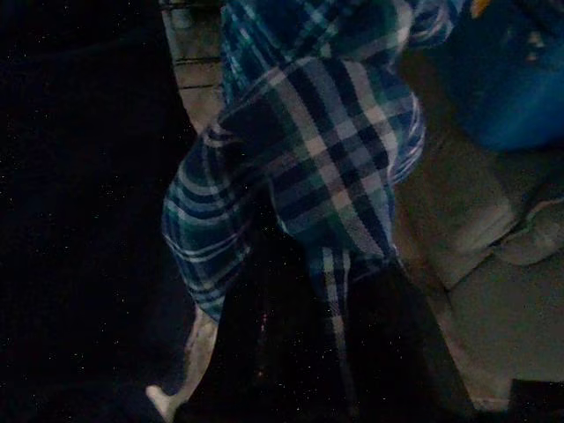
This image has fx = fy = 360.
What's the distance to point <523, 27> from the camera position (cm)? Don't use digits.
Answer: Thirty-five centimetres
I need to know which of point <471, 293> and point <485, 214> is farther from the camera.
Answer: Point <471, 293>
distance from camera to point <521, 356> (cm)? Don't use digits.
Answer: Forty-eight centimetres
